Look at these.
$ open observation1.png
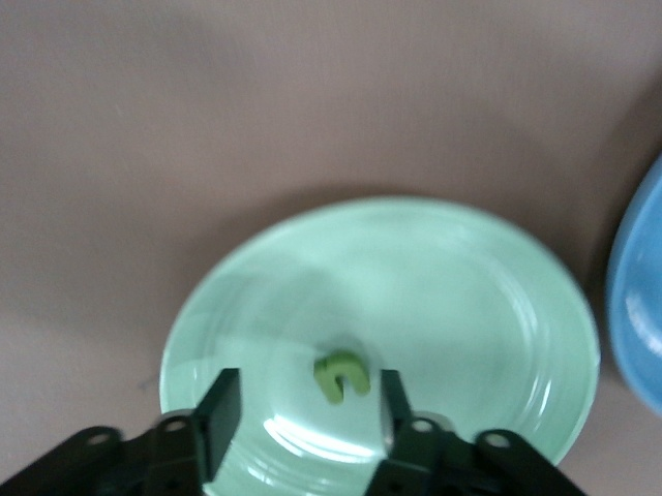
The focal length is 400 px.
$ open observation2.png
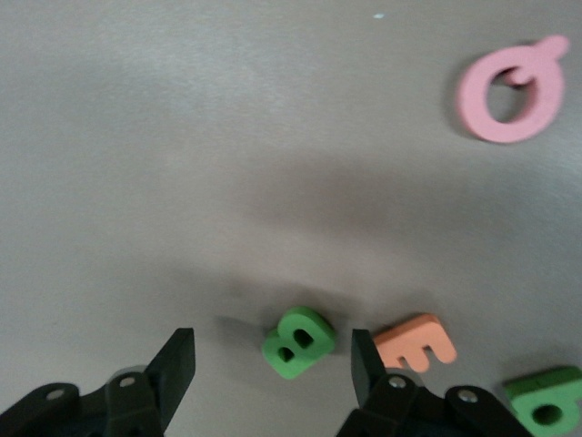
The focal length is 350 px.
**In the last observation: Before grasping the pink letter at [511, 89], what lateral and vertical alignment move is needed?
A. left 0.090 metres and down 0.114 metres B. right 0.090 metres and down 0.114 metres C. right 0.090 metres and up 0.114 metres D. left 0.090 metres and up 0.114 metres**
C.

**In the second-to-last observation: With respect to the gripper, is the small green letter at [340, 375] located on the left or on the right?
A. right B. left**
A.

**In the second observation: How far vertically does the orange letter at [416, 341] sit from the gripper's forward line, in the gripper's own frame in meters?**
up 0.013 metres

